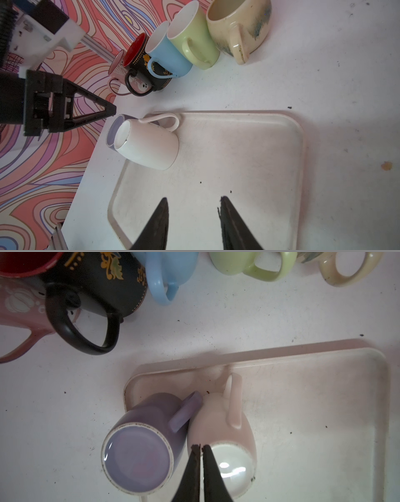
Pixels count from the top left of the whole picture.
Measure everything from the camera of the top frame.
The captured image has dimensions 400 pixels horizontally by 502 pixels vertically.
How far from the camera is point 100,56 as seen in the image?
28.10 inches

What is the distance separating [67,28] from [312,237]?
13.77 inches

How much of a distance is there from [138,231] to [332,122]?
0.353 meters

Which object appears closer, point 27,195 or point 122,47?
point 27,195

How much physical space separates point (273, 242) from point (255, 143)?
10.4 cm

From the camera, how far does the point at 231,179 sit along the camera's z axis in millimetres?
201

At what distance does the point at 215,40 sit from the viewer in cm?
24.7

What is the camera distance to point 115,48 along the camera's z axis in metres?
0.699

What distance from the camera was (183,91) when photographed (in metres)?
0.359

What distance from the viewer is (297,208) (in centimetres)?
14.2

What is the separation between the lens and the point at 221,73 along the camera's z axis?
0.973 feet

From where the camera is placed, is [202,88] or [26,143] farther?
[26,143]

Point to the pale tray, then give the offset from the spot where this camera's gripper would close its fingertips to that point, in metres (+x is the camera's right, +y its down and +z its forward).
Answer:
(300, 151), offset (0.127, -0.021, 0.068)

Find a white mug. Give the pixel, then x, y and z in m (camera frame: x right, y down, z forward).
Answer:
(149, 145), at (-0.075, 0.034, 0.245)

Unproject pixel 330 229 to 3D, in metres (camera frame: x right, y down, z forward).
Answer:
(0.129, 0.092, 0.130)

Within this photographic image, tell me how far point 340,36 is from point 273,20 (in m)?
0.115

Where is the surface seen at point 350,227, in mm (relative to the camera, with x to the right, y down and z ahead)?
(141, 85, 124)

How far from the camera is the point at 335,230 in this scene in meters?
0.128

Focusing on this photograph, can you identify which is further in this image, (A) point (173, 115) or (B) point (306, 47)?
(A) point (173, 115)
